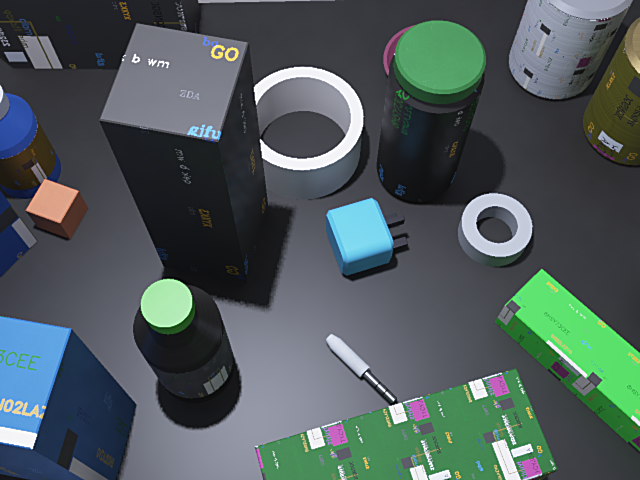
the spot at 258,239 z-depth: 629 millimetres
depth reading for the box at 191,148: 445 millimetres
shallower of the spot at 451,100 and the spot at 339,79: the spot at 451,100
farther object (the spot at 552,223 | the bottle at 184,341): the spot at 552,223
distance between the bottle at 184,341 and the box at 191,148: 120 millimetres
